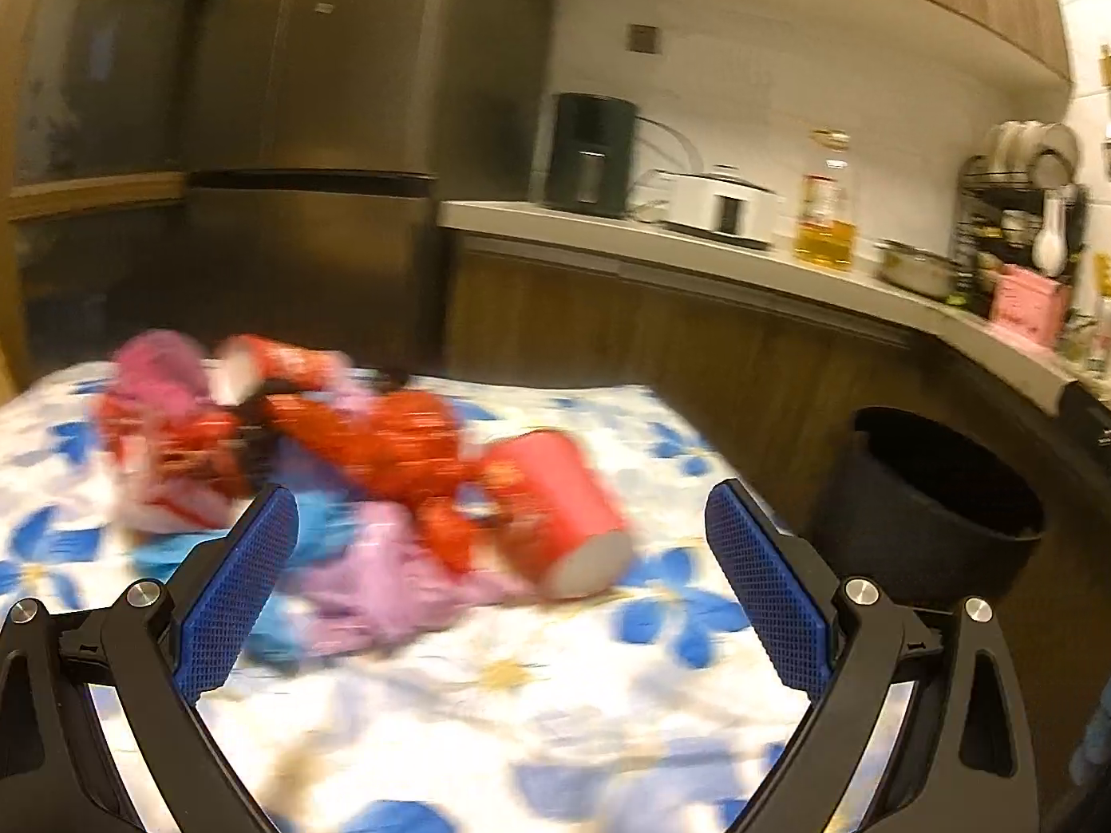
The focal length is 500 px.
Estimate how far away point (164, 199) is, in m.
1.024
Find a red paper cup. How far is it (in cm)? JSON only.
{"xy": [564, 535], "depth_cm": 21.9}
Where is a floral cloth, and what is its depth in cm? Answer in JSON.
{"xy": [608, 730], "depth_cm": 16.2}
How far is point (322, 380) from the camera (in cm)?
32.7
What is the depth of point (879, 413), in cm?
36.7
